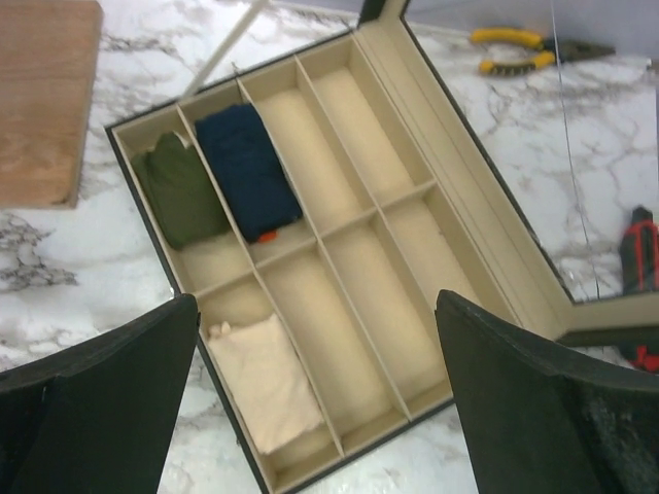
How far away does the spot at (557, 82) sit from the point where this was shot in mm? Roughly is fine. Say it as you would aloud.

Four hundred thirty-five millimetres.

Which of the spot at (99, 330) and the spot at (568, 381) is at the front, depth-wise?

The spot at (568, 381).

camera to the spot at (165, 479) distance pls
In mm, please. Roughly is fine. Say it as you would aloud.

Three hundred thirty-five millimetres.

